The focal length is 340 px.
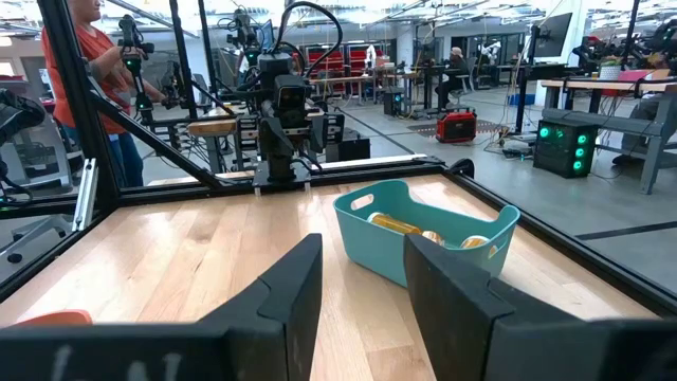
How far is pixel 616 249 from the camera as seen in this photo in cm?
190.6

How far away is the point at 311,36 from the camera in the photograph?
4.271m

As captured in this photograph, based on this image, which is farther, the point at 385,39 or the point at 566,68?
the point at 385,39

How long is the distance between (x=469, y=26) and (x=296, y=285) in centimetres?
584.7

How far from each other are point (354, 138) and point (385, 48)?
3.215m

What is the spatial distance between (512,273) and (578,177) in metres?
3.244

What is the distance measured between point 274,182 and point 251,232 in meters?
0.194

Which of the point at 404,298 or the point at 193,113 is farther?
the point at 193,113

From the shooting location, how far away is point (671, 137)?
9.060ft

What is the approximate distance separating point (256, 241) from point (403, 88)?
524.8 cm

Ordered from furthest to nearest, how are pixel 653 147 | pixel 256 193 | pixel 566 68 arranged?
pixel 566 68
pixel 653 147
pixel 256 193

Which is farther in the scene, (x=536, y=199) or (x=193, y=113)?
(x=536, y=199)

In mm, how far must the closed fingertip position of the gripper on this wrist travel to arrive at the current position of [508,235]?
304

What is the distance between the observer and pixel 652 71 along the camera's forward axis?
2.695 meters

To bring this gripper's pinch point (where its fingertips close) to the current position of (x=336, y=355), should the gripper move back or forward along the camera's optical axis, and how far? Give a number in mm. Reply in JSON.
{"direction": "forward", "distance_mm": 198}

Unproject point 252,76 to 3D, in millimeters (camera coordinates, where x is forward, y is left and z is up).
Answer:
(610, 152, 202)

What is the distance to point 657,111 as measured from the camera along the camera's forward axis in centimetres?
259.8

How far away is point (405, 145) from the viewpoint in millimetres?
4259

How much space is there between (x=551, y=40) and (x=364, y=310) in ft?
13.219

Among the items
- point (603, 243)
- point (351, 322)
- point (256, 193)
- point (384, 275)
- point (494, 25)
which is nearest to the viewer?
point (351, 322)

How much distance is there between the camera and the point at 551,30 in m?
3.380

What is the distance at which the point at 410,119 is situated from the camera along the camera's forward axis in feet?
17.922

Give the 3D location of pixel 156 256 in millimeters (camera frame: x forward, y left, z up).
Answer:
(510, 271, -99)

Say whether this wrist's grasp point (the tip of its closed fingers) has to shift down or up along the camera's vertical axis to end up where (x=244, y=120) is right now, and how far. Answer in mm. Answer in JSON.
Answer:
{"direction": "up", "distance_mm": 136}

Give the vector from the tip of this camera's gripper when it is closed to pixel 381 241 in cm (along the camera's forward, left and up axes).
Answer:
(28.4, -4.0, -4.1)

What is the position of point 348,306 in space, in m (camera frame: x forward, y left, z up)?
(0.367, -0.012, -0.124)

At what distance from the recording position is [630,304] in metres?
0.347
